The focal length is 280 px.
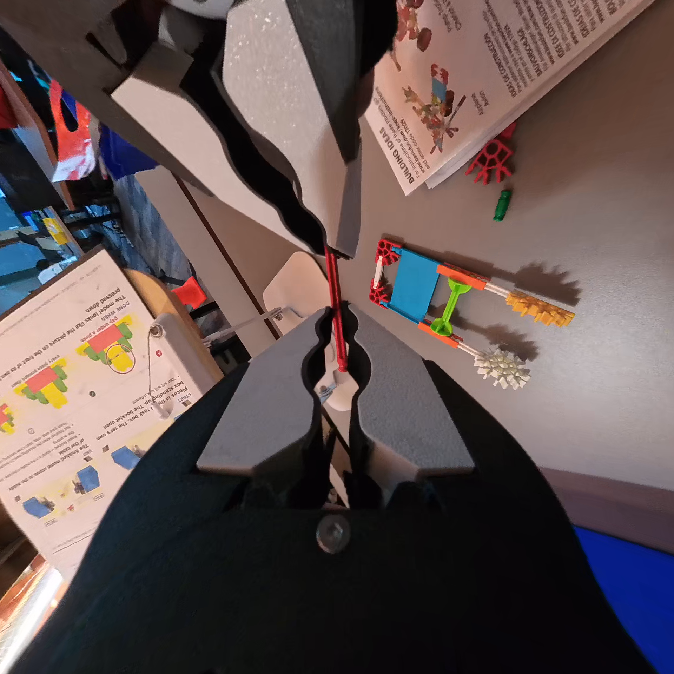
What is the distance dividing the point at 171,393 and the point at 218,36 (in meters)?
0.275

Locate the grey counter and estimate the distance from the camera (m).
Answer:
(601, 419), 0.202 m

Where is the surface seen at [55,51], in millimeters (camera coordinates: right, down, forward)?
(-76, -77, 76)

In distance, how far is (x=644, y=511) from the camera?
212mm

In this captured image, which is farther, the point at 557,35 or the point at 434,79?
the point at 434,79

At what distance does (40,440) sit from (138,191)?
3.736 metres

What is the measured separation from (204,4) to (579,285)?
0.707 ft

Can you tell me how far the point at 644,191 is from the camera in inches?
5.50

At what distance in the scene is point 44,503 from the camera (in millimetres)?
312

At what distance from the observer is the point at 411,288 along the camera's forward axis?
25.1cm

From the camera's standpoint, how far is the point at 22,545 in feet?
10.585

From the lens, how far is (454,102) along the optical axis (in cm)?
15.8

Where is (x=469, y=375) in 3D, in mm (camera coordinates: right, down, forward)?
(122, 35, 261)

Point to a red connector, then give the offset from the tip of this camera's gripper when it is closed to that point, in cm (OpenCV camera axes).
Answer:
(490, 164), offset (9.5, -9.1, 2.3)

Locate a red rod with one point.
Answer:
[336, 310]

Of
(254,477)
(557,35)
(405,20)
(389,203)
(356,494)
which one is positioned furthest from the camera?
(356,494)

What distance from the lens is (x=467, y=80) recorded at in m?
0.150

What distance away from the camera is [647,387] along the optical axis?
0.176m

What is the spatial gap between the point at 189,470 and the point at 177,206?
1.928ft

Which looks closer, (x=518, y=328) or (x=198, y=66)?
(x=198, y=66)

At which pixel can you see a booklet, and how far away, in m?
(474, 91), 0.151 m

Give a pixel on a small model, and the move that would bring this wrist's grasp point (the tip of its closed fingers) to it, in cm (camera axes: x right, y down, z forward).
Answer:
(416, 292), offset (7.0, -2.4, 9.7)

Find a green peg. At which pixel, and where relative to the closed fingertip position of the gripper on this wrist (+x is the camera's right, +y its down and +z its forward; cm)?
[501,205], offset (10.3, -6.7, 2.6)
